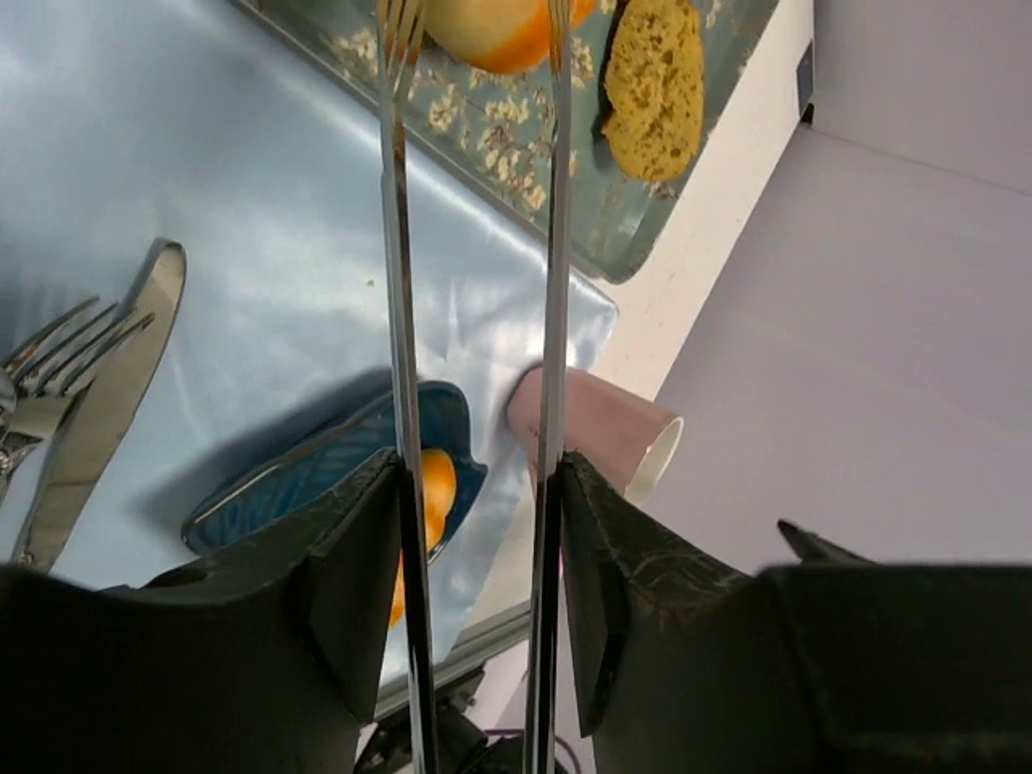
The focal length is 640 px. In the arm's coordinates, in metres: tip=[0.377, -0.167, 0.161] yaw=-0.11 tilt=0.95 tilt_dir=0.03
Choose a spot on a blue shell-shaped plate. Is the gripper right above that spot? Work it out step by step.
Blue shell-shaped plate: at (302, 474)
Going straight down, the gripper lands at: (151, 273)
Gap right in the image: about 0.016 m
Gap up in the image: about -0.108 m
Image right, in the arm's axes = (cos(yaw), sin(yaw)) = (cos(-0.11), sin(-0.11)) = (0.994, -0.110)
Image up, in the arm's axes = (-sin(yaw), cos(yaw)) = (0.110, 0.994)
Move = gap right * image right + gap up * image up = 0.016 * (0.994, -0.110) + (-0.108) * (0.110, 0.994) = (0.004, -0.109) m
Target = tip + move = (0.377, -0.167) + (0.004, -0.109) = (0.381, -0.276) m
Length of the move = sqrt(0.004^2 + (-0.109)^2) = 0.109 m
Lined up (within 0.02 m)? 0.109 >= 0.02, so no
